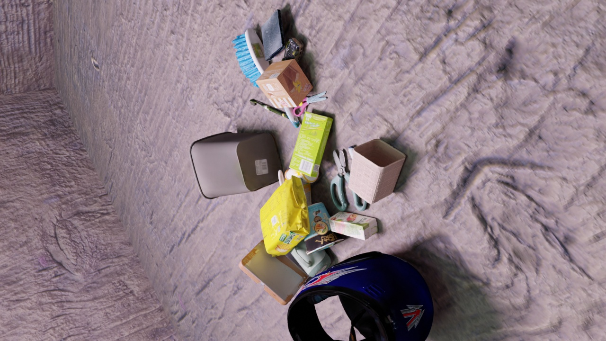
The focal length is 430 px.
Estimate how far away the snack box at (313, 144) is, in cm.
112.1
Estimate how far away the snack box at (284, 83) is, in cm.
111.1
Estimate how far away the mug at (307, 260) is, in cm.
125.0
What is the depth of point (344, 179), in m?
1.091
